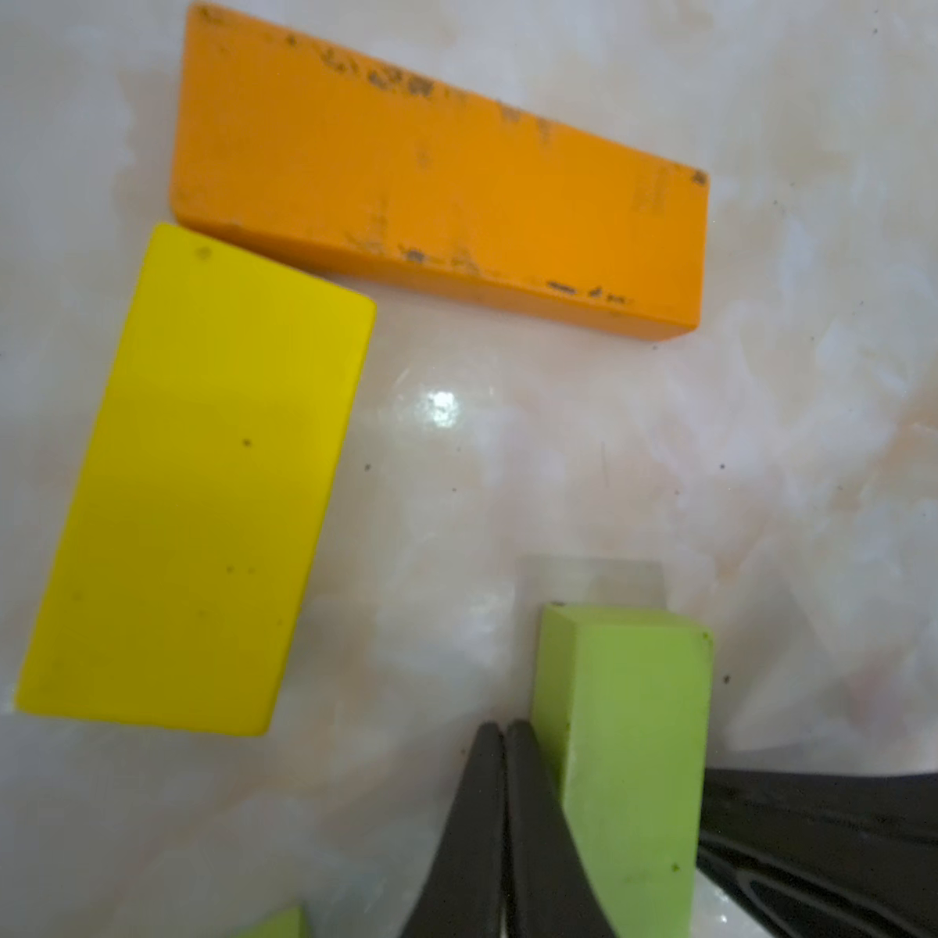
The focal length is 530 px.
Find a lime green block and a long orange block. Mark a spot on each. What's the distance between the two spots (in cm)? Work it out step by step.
Lime green block: at (625, 732), depth: about 8.6 cm
Long orange block: at (437, 170), depth: about 8.1 cm
Gap across the image: about 8.9 cm
Depth gap = 8.6 - 8.1 = 0.5 cm
Total distance = sqrt(gap across the image^2 + depth gap^2) = sqrt(8.9^2 + 0.5^2) = 8.9 cm
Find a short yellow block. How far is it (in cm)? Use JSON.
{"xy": [195, 488], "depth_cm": 6.9}
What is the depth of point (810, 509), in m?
0.12
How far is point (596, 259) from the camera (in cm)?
8.9
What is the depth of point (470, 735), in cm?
9.6
